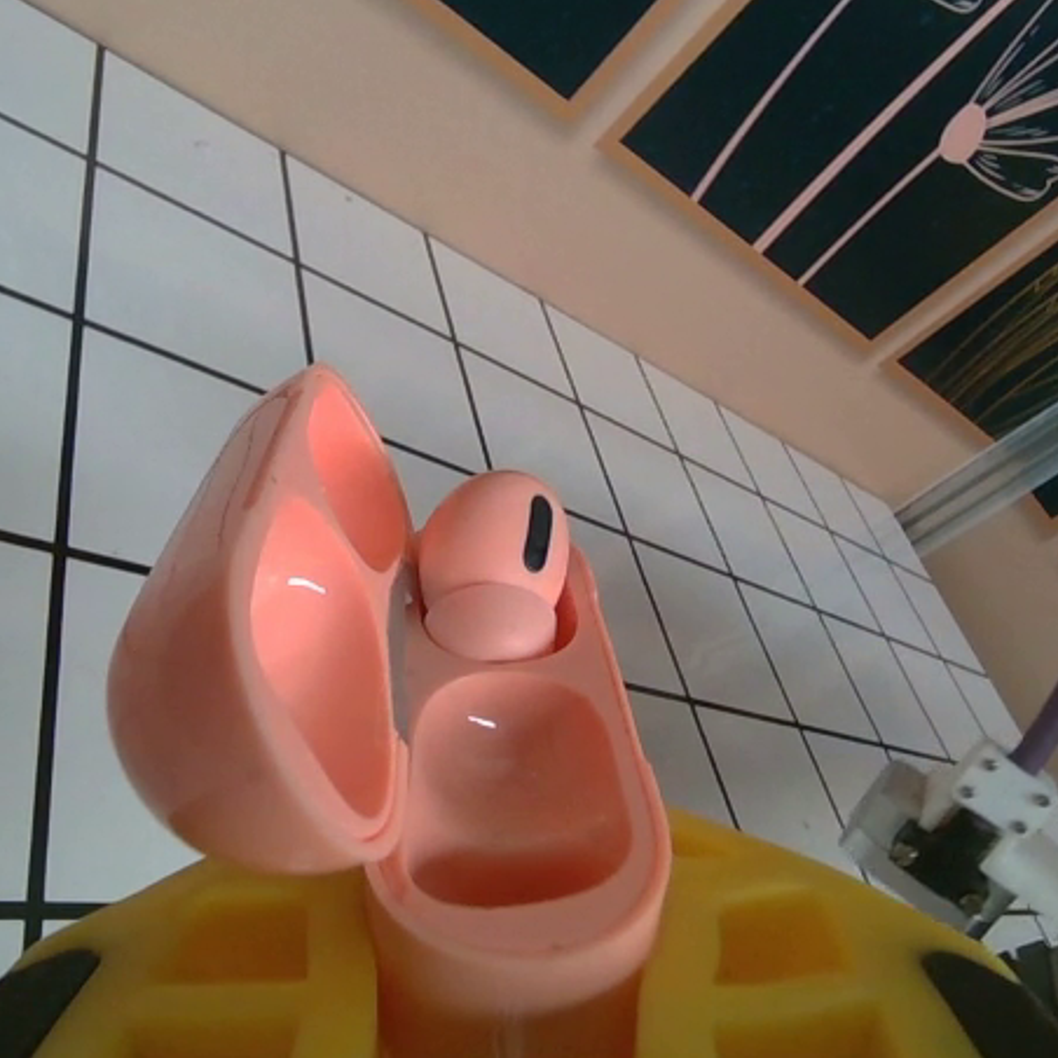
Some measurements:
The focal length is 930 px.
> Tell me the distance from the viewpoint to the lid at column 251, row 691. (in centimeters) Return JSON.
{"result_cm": 5.6}
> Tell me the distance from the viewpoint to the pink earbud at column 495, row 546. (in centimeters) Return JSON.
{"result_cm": 8.6}
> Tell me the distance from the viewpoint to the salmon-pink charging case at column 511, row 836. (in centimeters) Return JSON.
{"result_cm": 7.1}
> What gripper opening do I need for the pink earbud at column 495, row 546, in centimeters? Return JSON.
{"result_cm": 1.4}
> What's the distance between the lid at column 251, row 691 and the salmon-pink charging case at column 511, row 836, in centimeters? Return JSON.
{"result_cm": 2.6}
